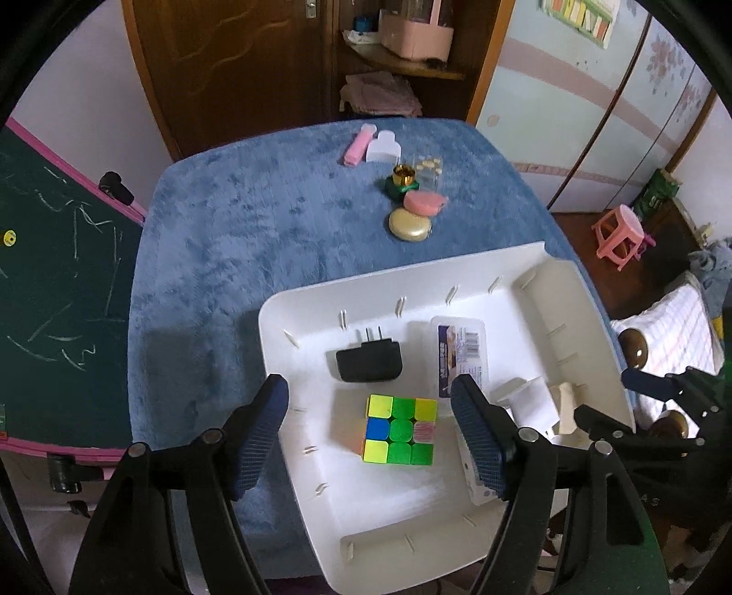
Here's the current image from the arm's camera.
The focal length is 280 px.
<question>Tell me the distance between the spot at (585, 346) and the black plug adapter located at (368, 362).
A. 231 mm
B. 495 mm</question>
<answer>A</answer>
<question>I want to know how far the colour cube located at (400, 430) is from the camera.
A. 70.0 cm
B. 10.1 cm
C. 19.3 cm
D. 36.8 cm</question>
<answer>C</answer>
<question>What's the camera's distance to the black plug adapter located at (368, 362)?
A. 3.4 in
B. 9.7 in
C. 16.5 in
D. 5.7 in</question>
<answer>B</answer>
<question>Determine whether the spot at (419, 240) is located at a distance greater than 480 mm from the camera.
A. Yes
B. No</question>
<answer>B</answer>
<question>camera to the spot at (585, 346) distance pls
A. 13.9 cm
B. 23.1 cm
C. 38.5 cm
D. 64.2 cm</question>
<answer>B</answer>
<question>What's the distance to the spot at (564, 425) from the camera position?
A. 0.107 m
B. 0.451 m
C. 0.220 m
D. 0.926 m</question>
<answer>C</answer>
